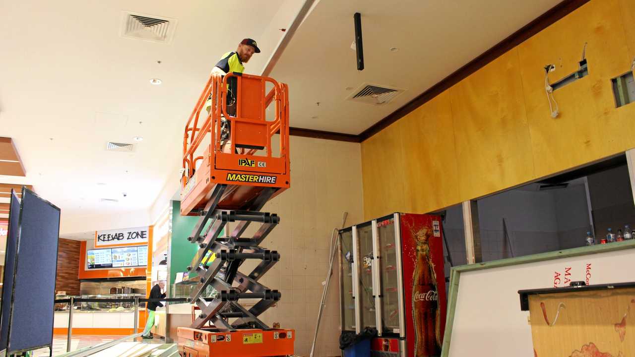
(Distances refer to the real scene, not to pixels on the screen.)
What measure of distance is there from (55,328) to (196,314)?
1060 cm

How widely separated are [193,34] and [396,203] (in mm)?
4029

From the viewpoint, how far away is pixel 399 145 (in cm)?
815

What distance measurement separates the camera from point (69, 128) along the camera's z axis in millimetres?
9586

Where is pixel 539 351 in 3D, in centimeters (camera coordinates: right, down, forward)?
(129, 101, 291)

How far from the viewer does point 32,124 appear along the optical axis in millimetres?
9344

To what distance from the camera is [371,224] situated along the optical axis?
297 inches

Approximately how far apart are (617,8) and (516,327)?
3.16 m

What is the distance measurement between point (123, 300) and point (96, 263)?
16.0m

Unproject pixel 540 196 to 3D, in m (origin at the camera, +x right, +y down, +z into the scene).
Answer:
(2.97, 0.24, 6.64)

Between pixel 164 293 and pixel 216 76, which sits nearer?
pixel 216 76

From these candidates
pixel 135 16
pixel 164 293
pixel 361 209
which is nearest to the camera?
pixel 135 16

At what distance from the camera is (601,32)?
4.91m

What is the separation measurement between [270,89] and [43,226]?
564cm

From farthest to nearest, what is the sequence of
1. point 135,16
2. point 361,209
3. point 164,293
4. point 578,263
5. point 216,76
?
1. point 164,293
2. point 361,209
3. point 135,16
4. point 216,76
5. point 578,263

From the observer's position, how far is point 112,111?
8.90 meters

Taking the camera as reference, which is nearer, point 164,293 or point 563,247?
point 563,247

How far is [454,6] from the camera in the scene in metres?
5.42

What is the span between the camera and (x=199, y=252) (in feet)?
19.1

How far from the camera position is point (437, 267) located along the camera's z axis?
6980 millimetres

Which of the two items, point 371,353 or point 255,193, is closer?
point 255,193

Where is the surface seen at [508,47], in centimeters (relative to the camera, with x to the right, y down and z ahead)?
(233, -160, 609)

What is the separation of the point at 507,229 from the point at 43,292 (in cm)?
626
